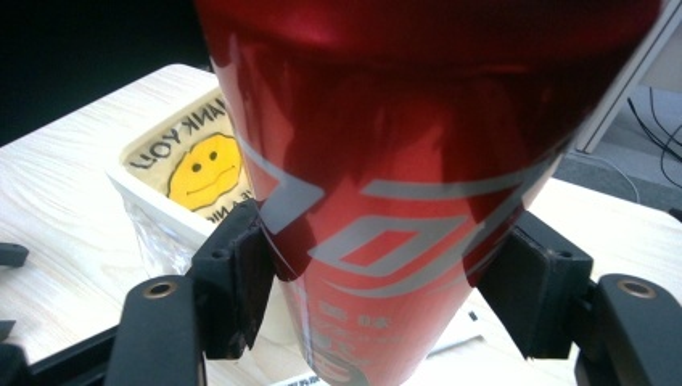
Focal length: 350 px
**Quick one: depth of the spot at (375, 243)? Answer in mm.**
About 56 millimetres.

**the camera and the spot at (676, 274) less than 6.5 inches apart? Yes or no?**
No.

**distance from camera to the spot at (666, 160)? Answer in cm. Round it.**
About 151 centimetres.

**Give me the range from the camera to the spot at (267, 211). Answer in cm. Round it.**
About 7 centimetres.

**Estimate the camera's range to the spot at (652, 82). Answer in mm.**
About 1337 millimetres.

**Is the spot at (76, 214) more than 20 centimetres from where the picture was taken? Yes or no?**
Yes.

